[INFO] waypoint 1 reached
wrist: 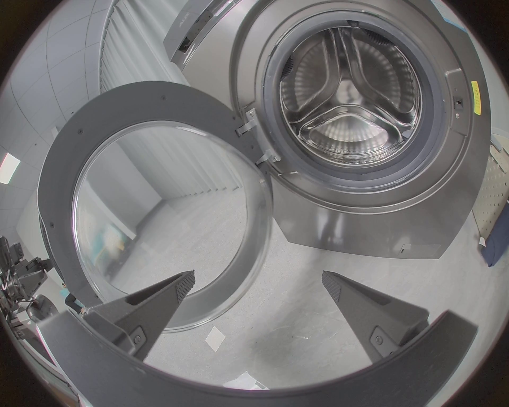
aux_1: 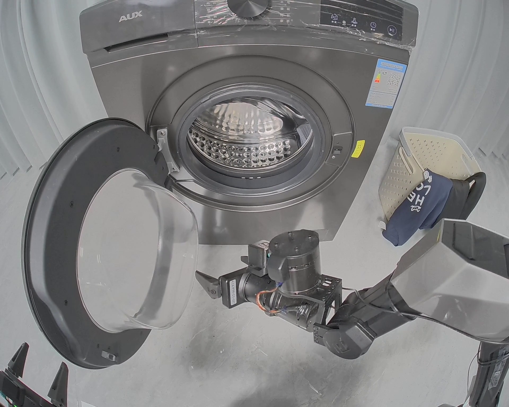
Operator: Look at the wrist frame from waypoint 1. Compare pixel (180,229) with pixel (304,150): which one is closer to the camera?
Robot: Pixel (304,150).
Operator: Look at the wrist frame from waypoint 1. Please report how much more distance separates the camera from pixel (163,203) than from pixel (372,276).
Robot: 2.63 m.
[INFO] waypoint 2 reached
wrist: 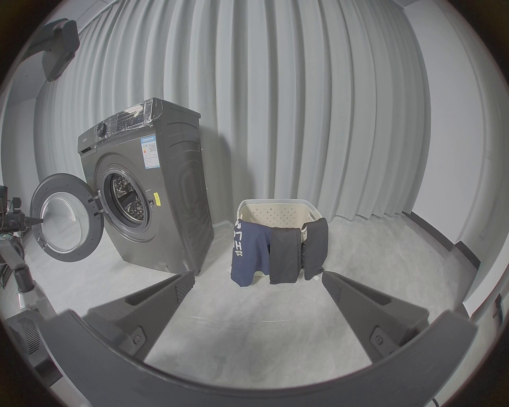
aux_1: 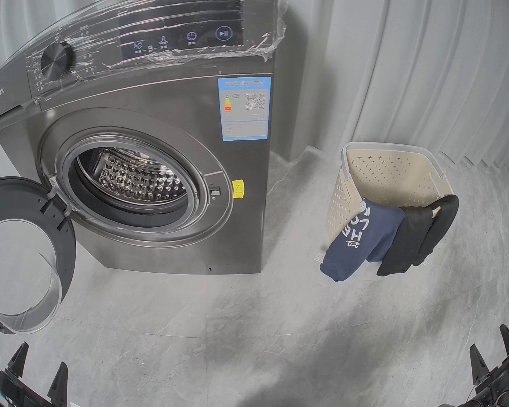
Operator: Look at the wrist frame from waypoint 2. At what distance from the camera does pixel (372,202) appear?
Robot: 1.06 m.
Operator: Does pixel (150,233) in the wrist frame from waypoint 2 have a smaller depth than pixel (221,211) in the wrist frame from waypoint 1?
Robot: Yes.
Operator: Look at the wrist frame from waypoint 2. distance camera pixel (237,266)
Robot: 0.59 m.
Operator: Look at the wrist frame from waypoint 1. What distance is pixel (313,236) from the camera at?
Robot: 0.46 m.
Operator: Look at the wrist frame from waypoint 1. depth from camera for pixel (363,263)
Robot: 0.38 m.
